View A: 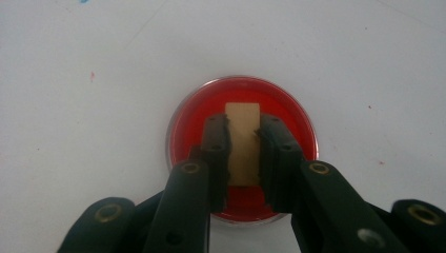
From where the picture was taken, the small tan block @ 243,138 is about 95 mm away.
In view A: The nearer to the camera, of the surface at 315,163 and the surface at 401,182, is the surface at 315,163.
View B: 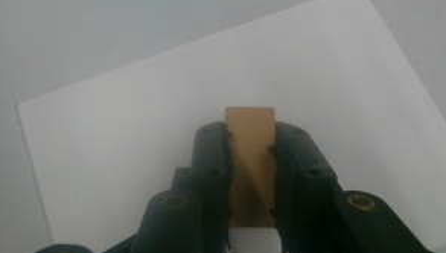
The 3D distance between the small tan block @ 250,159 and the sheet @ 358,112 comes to 55 mm.
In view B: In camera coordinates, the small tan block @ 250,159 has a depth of 95 mm.
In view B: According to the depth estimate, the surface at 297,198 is 76 mm from the camera.
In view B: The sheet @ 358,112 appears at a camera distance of 125 mm.
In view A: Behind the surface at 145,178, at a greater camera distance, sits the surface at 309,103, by 20 mm.
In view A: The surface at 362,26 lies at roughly 165 mm from the camera.
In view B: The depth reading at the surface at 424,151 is 121 mm.
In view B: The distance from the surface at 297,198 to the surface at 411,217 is 63 mm.
